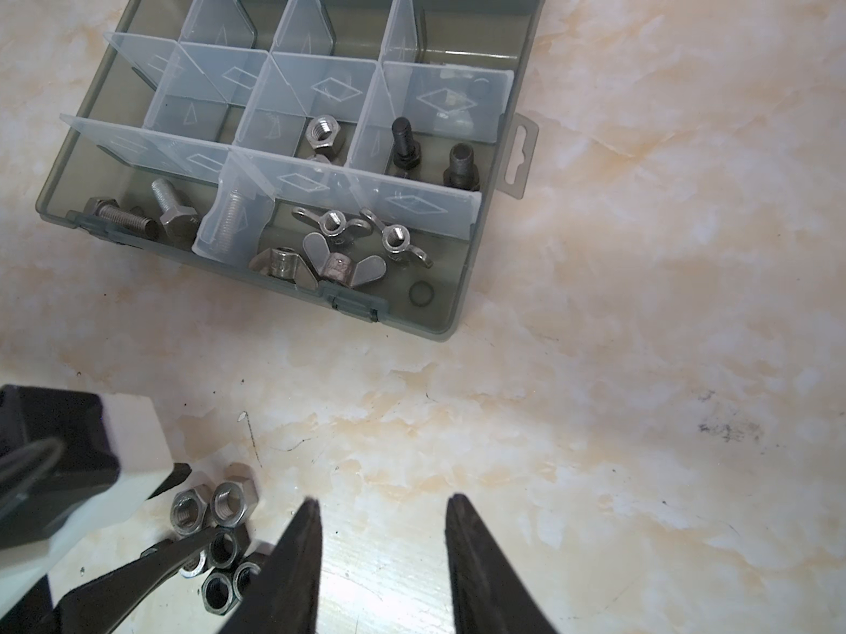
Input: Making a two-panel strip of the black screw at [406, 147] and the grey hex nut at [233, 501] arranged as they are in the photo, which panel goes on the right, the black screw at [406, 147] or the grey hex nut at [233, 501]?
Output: the black screw
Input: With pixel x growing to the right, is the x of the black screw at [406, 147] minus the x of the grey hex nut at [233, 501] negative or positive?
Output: positive
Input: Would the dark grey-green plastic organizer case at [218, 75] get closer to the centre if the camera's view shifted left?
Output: yes
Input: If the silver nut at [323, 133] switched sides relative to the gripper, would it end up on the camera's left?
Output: no
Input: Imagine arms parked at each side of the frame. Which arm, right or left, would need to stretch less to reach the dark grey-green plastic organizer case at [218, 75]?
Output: left
